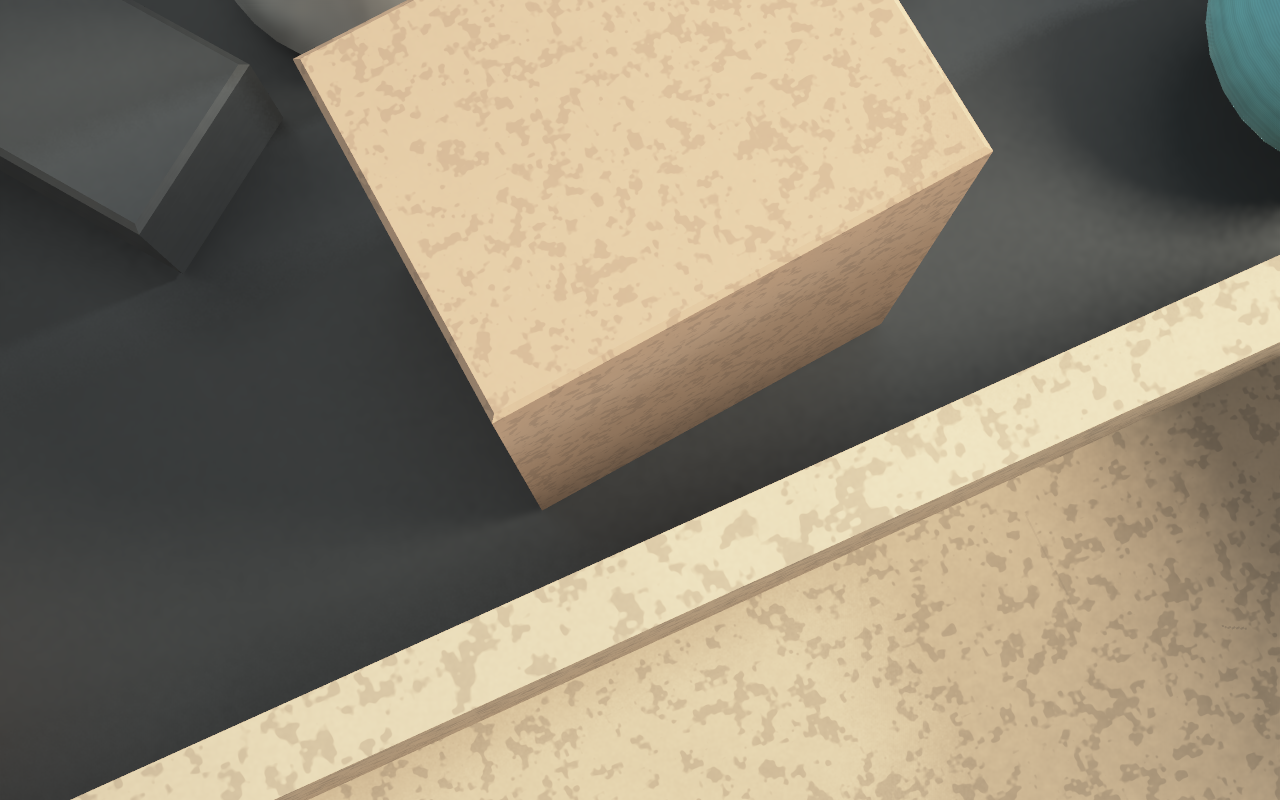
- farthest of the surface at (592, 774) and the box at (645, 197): The surface at (592, 774)
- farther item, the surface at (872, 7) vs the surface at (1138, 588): The surface at (1138, 588)
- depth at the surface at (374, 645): 27 centimeters
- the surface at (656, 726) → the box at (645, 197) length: 11 centimeters
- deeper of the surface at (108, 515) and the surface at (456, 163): The surface at (108, 515)
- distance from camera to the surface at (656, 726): 26 centimeters
